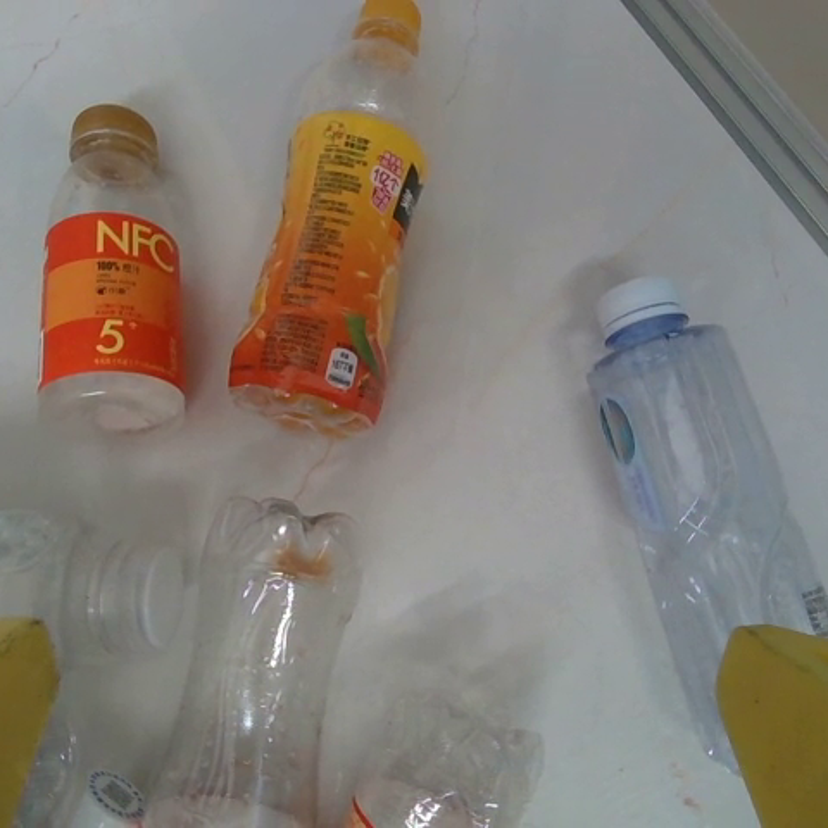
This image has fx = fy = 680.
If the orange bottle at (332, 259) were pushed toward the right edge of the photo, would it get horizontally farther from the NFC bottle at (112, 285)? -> Yes.
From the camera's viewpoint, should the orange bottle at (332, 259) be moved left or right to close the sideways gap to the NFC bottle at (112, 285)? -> Left.
